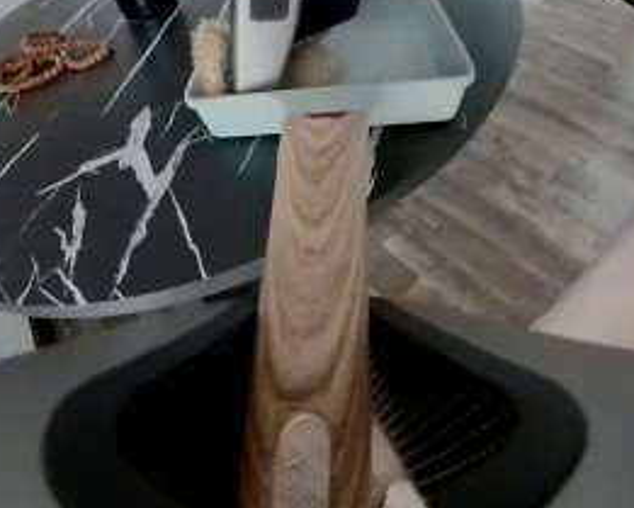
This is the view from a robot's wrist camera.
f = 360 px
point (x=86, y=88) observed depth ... 10.3 inches
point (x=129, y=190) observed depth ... 7.8 inches
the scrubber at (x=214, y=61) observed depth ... 7.2 inches
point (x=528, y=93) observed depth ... 45.5 inches
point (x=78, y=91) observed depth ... 10.3 inches
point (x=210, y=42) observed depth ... 7.1 inches
